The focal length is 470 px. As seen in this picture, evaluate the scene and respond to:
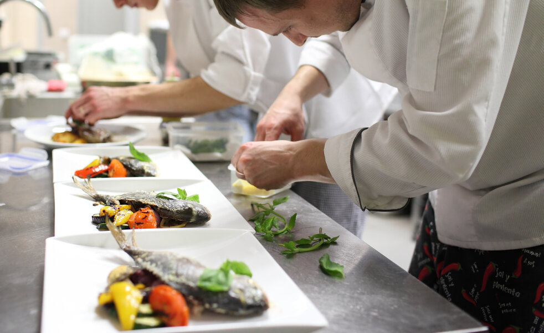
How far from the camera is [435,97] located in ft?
2.54

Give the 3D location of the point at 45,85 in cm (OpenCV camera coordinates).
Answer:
(-147, -52, 307)

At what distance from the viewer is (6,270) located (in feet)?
2.61

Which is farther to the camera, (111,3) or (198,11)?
(111,3)

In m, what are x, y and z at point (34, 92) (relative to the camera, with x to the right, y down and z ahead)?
(-1.46, -0.45, 2.91)

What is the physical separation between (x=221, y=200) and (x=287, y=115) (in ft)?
1.32

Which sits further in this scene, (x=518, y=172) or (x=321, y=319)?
(x=518, y=172)

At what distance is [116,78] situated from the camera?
9.18ft

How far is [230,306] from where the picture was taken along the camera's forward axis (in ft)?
2.13

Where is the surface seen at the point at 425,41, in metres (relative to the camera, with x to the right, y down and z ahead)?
(0.25, -0.20, 0.77)

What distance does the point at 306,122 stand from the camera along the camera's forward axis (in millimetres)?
1774

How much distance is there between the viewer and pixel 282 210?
1.14 metres

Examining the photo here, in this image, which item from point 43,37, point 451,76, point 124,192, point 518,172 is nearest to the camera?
point 451,76

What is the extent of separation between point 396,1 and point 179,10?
3.92 feet

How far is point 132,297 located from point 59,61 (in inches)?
182

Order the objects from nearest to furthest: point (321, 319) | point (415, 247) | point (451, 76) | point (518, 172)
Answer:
point (321, 319) < point (451, 76) < point (518, 172) < point (415, 247)

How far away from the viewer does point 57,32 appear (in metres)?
6.98

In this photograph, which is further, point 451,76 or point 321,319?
point 451,76

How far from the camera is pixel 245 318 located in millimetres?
653

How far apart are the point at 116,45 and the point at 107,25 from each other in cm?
419

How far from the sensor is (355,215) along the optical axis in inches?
71.2

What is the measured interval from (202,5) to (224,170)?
0.66 meters

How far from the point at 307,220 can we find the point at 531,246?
1.53 ft
